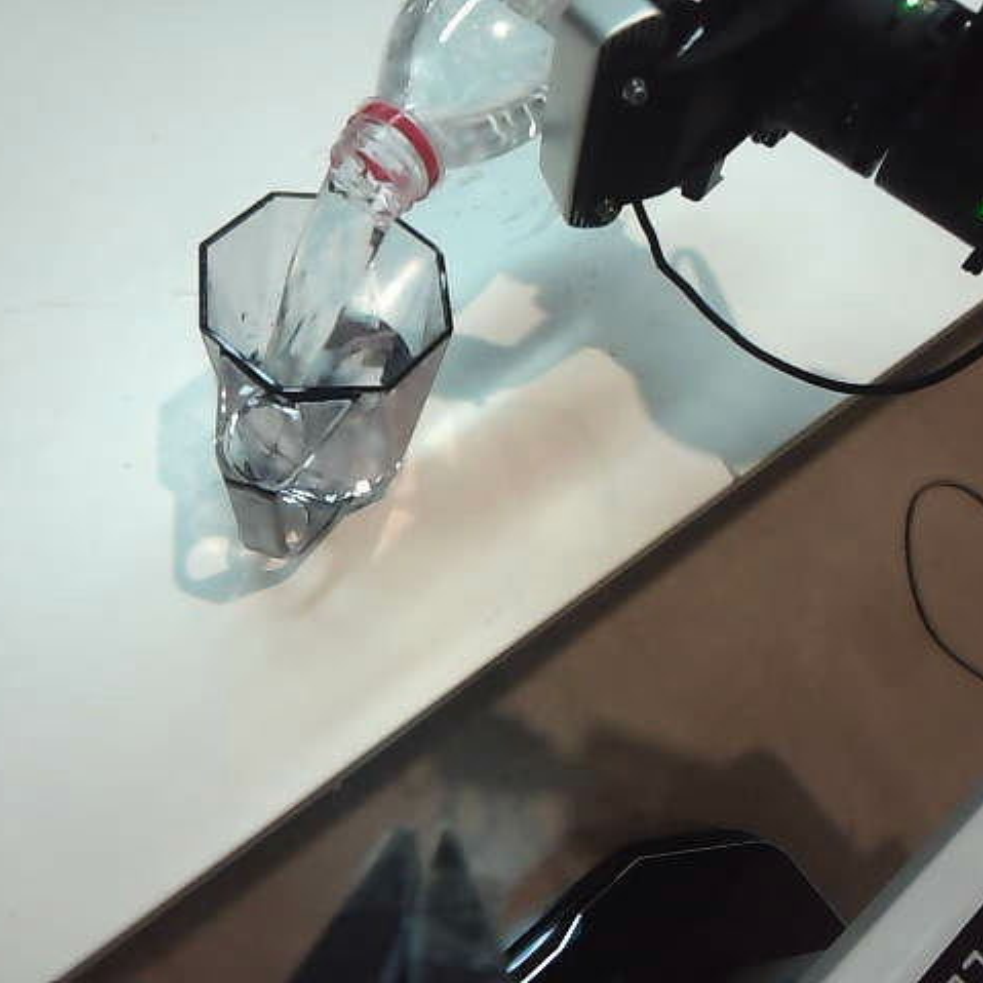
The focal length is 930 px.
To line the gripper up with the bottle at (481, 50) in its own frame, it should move 4 mm to the left and 58 mm up.
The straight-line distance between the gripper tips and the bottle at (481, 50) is 268 mm.
